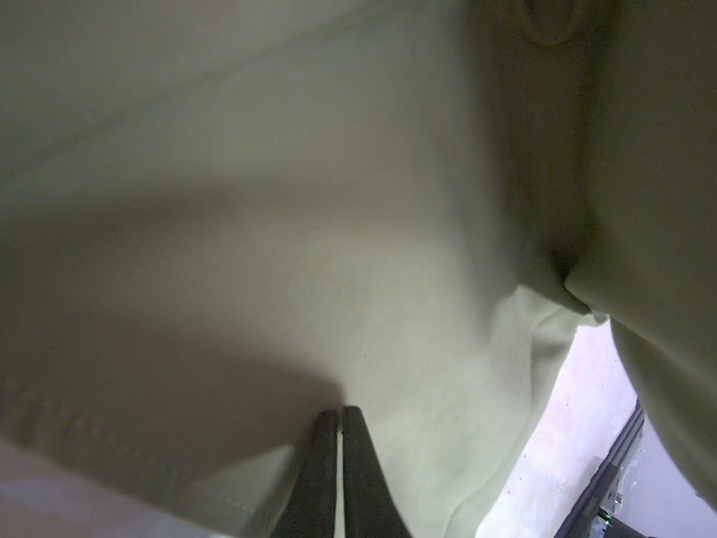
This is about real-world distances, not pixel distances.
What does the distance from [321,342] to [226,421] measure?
0.099ft

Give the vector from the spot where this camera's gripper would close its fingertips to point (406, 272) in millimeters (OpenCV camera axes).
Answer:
(24, -47, 6)

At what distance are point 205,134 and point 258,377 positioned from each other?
0.055 metres

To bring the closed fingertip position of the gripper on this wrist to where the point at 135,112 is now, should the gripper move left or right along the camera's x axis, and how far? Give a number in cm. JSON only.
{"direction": "left", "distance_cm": 3.3}

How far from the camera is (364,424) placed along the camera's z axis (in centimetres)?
8.7

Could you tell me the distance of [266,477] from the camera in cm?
8.3

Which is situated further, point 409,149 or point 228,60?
point 409,149

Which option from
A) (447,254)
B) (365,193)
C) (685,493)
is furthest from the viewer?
(685,493)

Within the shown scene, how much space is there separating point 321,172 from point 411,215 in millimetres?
35

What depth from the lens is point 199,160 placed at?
2.29 inches

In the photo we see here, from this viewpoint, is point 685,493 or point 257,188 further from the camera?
point 685,493

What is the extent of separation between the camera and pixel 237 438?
2.97 inches

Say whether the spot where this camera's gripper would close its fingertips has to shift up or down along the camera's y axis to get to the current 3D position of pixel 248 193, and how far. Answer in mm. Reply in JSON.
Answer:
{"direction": "up", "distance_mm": 63}

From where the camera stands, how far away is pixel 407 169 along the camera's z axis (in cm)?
9.1

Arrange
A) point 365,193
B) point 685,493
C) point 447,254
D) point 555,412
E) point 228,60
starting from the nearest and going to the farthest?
point 228,60 < point 365,193 < point 447,254 < point 555,412 < point 685,493

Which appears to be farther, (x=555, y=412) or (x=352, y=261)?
(x=555, y=412)

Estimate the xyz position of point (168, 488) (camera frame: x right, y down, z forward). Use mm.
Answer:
(-44, 47, 67)

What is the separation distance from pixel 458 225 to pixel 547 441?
0.769ft

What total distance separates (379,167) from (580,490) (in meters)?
0.434

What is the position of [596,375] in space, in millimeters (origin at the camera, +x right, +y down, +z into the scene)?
(241, 101, 331)

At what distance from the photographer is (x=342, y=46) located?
70 millimetres

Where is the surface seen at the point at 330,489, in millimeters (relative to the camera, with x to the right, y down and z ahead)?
(-6, 44, 66)

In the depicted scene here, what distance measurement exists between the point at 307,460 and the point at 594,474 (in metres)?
0.467

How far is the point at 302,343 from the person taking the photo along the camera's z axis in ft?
0.271

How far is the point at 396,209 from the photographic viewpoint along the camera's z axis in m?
0.092

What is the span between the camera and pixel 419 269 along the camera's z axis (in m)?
0.105

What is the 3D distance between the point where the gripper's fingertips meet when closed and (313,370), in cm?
2.3
